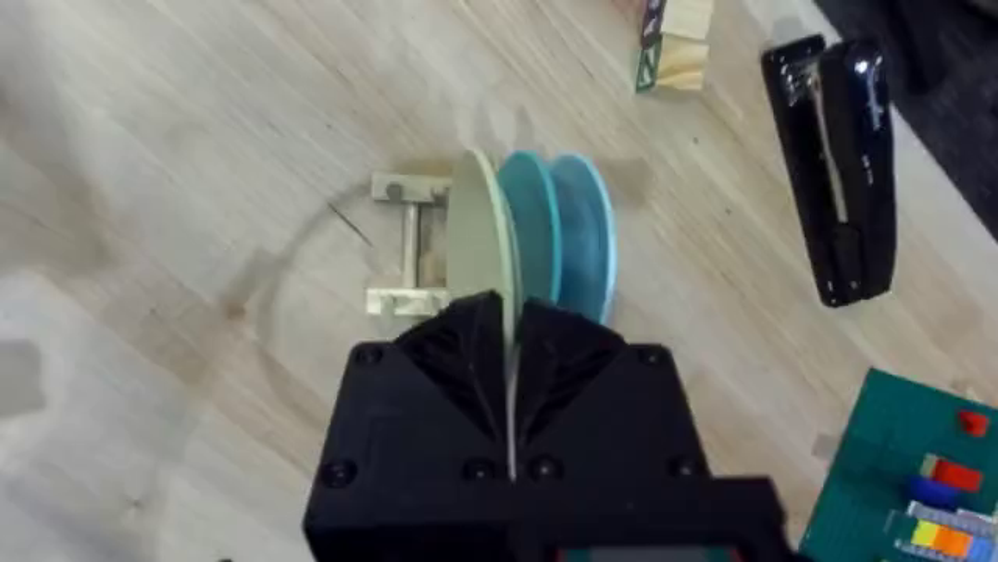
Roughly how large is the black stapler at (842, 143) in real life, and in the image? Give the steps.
True size ~ 17.1 cm
Edges: (816, 37), (880, 293)
Size in pixels = sqrt((880 - 816)**2 + (293 - 37)**2) = 264 px
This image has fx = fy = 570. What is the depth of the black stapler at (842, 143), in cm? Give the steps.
Distance from the camera = focal length * true size / size in pixels = 570 * 17.1 / 264 = 36.9 cm
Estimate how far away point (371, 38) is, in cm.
33.1
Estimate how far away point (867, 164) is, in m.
0.34
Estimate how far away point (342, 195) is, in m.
0.34
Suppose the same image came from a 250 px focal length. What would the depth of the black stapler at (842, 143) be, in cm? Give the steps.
Distance from the camera = focal length * true size / size in pixels = 250 * 17.1 / 264 = 16.2 cm
